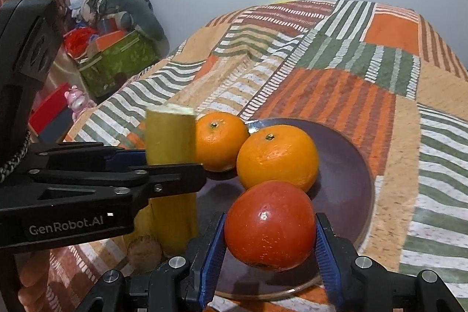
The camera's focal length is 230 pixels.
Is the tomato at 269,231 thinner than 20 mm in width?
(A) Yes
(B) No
B
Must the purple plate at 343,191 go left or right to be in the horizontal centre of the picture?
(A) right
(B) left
B
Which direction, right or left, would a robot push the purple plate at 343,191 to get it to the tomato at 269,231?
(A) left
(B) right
A
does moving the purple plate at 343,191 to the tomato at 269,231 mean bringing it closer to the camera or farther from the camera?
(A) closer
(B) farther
A
